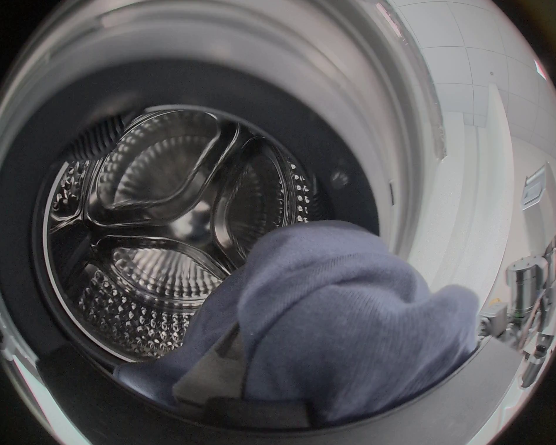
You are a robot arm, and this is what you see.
[request] Which is closest to the camera between the shiny metal drum located at <154, 191> and the surface at <248, 213>?
[reply] the shiny metal drum located at <154, 191>
[request] If I'm looking through this camera, how far away is the surface at <196, 131> (centimeters)?
[reply] 26.4 cm
[request] Find the distance between the surface at <274, 174> and the camera. Report lengths in centimeters.
[reply] 35.2 cm
[request] Report the point-to-point distance between the shiny metal drum located at <154, 191> and the surface at <214, 245>. Report lengths in centimeters.
[reply] 17.1 cm
[request] Less than 43 cm from the camera: is that where the surface at <210, 123> is? (yes/no)
[reply] yes
[request] Distance of the surface at <226, 152> from camera < 46 cm? (yes/no)
[reply] yes
[request] So is the surface at <214, 245> further from the camera than 20 cm, would you say? (yes/no)
[reply] yes
[request] Any idea how far the surface at <226, 152> is from the surface at <210, 123> (centimeters)?
[reply] 7.4 cm
